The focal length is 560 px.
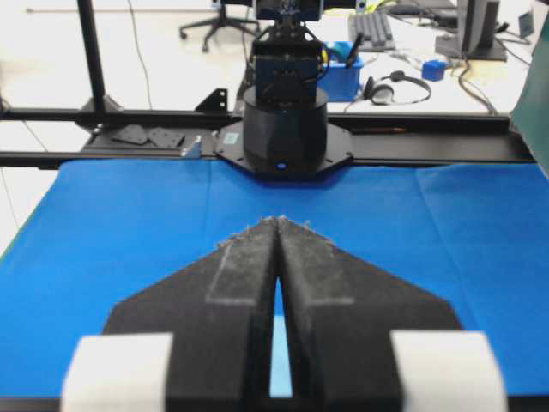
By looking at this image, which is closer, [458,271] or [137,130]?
[458,271]

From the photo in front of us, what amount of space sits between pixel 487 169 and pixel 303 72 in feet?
0.926

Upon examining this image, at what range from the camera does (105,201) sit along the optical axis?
2.211ft

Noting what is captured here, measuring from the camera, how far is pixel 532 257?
0.575m

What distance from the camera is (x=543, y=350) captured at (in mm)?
474

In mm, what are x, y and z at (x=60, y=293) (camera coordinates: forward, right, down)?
(539, -204, 77)

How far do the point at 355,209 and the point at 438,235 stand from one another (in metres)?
0.099

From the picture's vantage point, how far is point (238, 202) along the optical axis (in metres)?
0.666

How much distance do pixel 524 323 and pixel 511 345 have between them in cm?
3.2

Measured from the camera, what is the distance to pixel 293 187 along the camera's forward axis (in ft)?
2.273

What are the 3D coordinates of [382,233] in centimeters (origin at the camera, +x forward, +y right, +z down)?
(61.3, 12.2, 2.1)

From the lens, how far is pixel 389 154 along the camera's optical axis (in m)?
0.772

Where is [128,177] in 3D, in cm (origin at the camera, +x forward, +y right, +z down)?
(72.2, -18.5, -4.8)

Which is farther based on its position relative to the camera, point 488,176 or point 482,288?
point 488,176

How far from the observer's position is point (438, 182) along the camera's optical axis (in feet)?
2.307

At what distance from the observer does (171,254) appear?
585 millimetres

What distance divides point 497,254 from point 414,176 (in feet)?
0.558

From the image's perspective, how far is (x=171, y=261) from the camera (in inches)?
22.66

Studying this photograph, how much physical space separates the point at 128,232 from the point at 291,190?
20.1cm

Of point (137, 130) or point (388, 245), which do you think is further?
point (137, 130)
